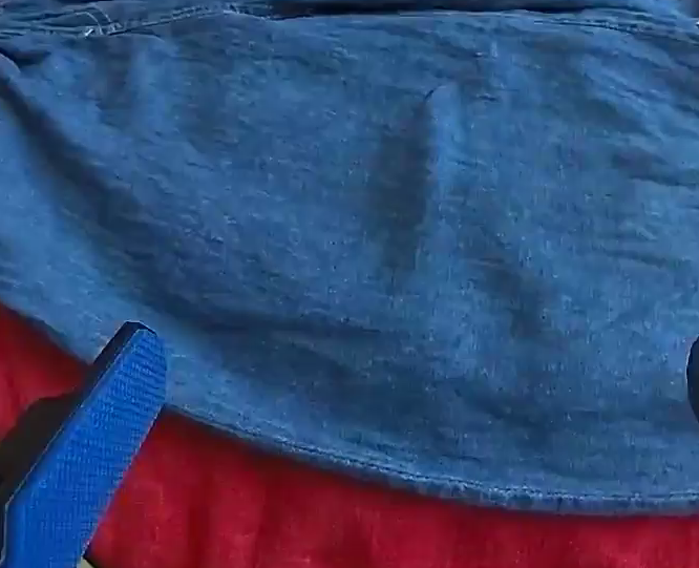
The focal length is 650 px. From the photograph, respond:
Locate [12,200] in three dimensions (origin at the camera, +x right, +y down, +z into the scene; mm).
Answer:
(-141, -28, 240)

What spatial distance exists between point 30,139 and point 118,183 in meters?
0.06

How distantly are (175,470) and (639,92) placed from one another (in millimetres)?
227

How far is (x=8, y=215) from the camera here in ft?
0.74

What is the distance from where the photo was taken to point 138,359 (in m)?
0.11

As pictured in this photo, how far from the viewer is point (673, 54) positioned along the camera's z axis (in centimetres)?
23.7

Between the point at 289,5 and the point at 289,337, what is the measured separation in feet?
0.55

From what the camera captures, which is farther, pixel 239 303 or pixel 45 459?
pixel 239 303

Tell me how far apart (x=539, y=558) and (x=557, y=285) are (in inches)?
3.40

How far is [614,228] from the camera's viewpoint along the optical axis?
204mm

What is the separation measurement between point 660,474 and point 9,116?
296mm

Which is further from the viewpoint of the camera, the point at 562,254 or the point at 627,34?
the point at 627,34

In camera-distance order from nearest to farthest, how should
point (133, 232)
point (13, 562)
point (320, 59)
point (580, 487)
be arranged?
point (13, 562), point (580, 487), point (133, 232), point (320, 59)

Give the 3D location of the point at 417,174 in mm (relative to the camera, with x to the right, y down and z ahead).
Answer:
(24, -39, 227)

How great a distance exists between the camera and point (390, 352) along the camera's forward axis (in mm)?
194

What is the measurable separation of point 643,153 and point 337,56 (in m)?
0.13

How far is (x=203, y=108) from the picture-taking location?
0.850ft

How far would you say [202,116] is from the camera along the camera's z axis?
0.843 feet

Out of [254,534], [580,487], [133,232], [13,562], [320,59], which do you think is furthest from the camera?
[320,59]

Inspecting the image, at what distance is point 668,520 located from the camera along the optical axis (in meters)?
0.17

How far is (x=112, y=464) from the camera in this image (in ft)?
0.32

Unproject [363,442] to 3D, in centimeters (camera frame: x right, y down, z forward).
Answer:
(0.3, 4.6, 18.4)

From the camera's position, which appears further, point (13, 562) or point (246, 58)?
point (246, 58)
